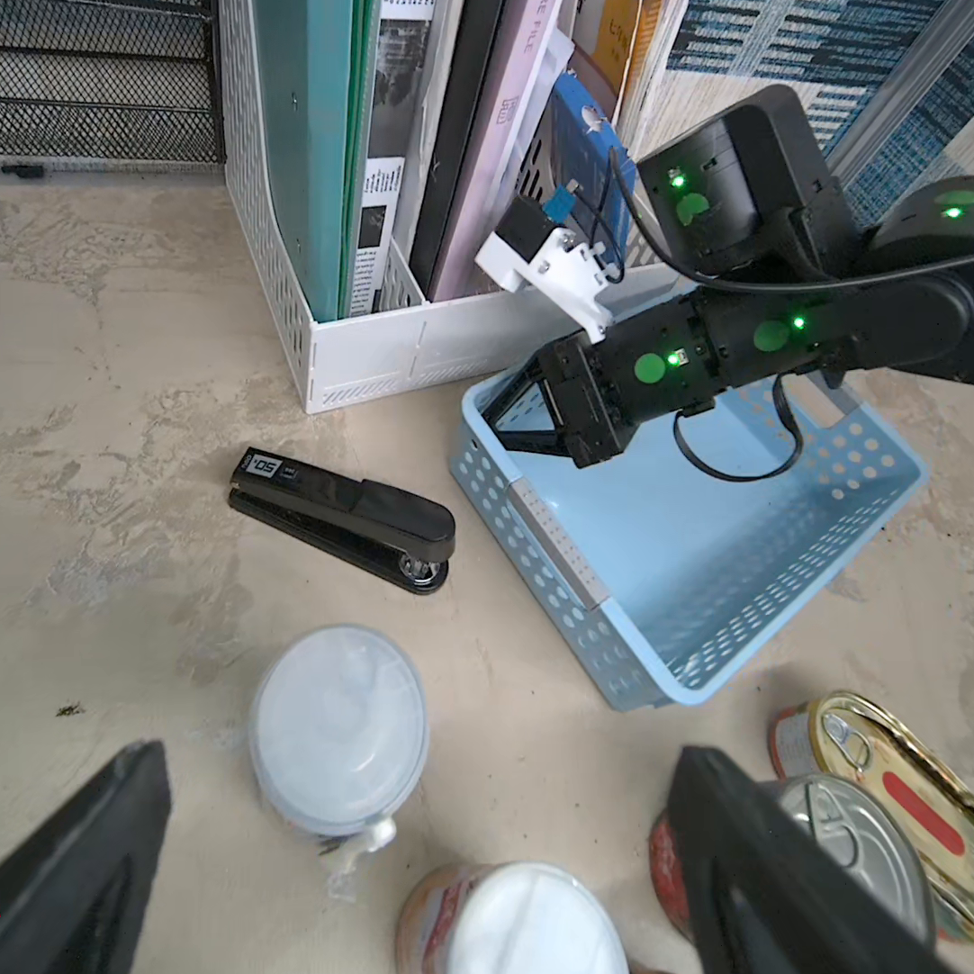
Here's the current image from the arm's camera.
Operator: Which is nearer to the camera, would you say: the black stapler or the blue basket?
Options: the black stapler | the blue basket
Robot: the black stapler
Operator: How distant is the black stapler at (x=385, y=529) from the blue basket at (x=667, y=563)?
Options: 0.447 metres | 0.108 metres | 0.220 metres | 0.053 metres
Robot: 0.220 metres
